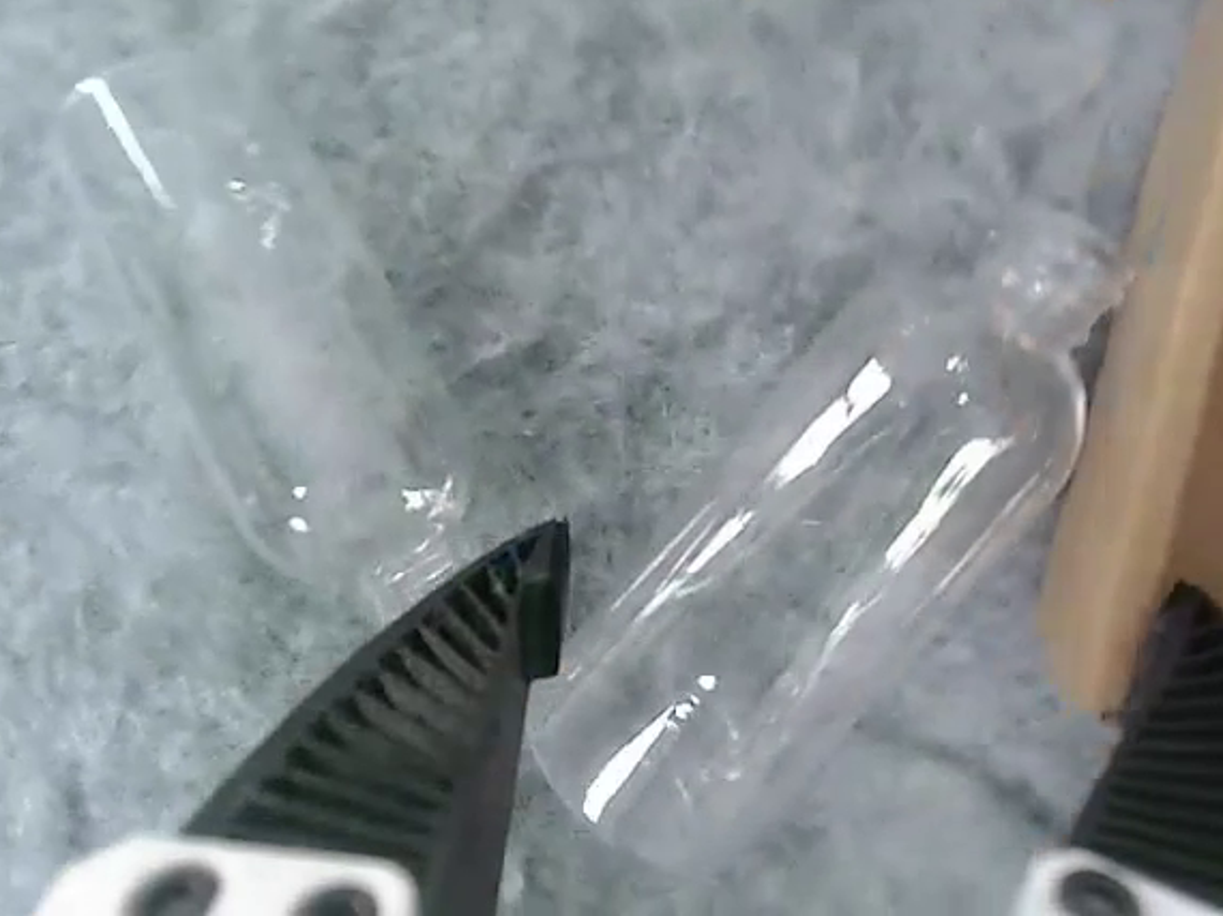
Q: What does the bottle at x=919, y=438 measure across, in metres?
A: About 0.045 metres.
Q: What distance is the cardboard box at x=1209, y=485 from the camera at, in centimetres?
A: About 15.2 centimetres from the camera.
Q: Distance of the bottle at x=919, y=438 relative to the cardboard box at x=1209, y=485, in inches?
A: Best guess: 1.7 inches.
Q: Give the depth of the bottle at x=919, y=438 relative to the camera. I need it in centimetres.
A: 16.5 centimetres from the camera.
